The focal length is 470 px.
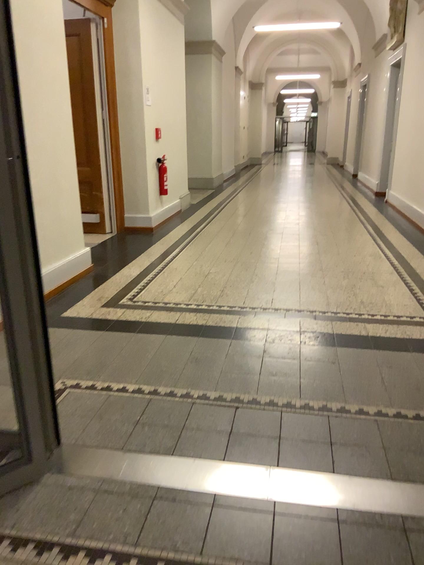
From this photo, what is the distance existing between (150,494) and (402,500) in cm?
83

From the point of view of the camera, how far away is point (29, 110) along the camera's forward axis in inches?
130

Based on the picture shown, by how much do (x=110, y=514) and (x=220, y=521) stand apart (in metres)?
0.35

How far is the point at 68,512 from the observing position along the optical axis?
4.94 ft

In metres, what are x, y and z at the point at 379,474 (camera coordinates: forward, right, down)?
(1.68, 0.61, 0.71)

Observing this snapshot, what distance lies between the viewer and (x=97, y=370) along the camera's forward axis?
2.42 metres

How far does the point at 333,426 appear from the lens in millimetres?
1947

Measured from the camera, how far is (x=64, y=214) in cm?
373

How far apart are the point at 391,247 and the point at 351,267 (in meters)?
0.90

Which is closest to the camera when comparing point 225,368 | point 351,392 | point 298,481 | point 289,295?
point 298,481

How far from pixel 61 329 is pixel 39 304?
4.56ft

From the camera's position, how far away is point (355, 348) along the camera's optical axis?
266 centimetres

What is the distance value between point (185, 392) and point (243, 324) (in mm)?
902

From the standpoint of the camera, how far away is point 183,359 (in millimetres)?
2533

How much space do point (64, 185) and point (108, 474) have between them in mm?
2591

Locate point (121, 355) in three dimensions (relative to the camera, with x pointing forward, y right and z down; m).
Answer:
(2.60, -0.50, 0.44)

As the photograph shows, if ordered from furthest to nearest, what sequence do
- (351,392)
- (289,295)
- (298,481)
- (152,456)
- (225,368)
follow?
(289,295) → (225,368) → (351,392) → (152,456) → (298,481)

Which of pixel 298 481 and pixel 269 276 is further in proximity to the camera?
pixel 269 276

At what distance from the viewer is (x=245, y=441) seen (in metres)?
1.86

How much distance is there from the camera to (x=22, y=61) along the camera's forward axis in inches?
125

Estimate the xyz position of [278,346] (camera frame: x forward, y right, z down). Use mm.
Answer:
(2693, 386, 404)

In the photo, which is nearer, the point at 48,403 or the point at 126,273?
the point at 48,403

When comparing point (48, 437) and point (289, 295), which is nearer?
point (48, 437)
